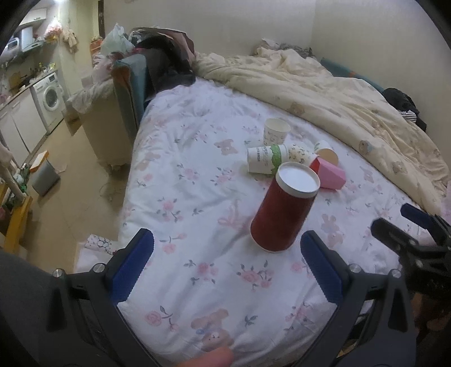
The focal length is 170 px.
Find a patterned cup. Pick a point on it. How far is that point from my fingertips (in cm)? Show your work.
Where the fingertips would meet: pixel (226, 226), depth: about 13.1 cm
Patterned cup: pixel (278, 129), depth: about 40.3 cm
Ahead = object depth - fingertip depth = 40.3 - 13.1 = 27.2 cm
Right of the fingertips: about 12.7 cm
Down from the fingertips: about -16.3 cm
Distance = sqrt(ahead^2 + right^2 + down^2) = sqrt(27.2^2 + 12.7^2 + (-16.3)^2) = 34.2 cm
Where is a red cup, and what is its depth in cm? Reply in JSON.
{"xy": [284, 209], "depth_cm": 21.1}
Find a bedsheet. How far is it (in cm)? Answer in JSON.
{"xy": [207, 289], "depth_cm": 20.7}
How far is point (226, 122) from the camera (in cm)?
52.3
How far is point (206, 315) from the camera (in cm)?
17.9
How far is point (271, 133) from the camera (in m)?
0.407
